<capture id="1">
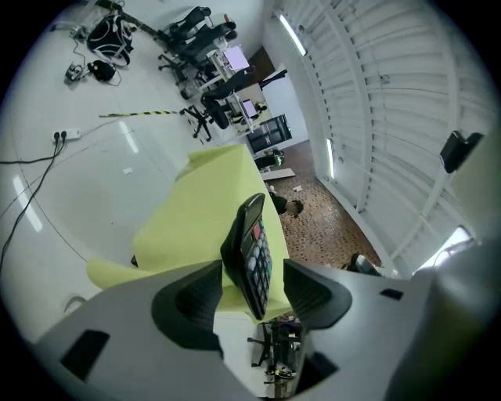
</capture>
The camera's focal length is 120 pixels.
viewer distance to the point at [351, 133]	2.04 m
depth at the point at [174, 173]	0.96 m
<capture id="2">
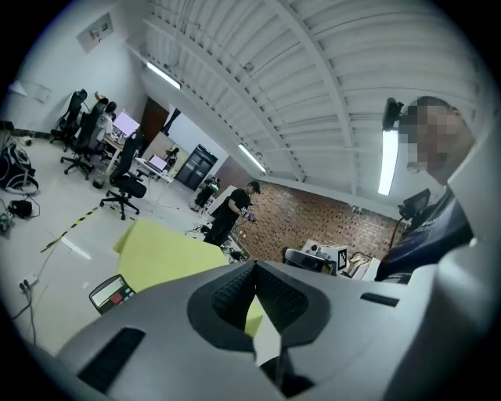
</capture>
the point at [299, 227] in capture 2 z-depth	2.67 m
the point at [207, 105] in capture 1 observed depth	1.25 m
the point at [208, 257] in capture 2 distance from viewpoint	0.68 m
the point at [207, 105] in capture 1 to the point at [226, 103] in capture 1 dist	0.29 m
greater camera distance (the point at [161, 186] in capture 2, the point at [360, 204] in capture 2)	the point at [161, 186] in capture 2
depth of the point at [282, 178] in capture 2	3.86 m
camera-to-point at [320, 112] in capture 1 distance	2.54 m
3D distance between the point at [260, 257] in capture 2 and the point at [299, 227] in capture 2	1.27 m
